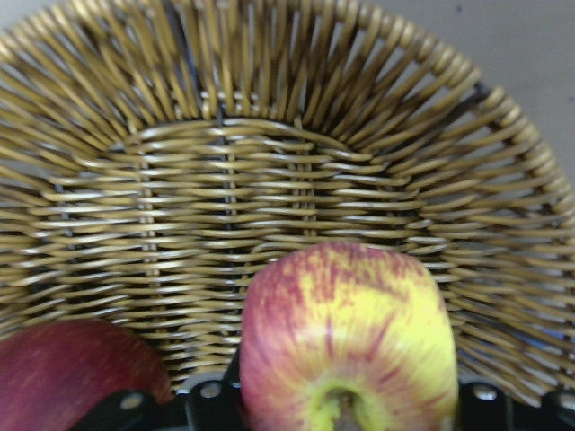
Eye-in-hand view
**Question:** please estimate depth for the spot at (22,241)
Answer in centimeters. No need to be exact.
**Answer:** 16cm.

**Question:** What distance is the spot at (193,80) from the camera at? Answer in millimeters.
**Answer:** 138mm.

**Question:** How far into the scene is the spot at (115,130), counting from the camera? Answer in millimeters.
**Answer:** 150mm.

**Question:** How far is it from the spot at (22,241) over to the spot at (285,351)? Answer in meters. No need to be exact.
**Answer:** 0.12m.

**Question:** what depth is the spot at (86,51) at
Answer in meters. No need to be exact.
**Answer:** 0.12m.

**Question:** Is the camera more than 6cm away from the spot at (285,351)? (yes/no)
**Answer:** Yes.

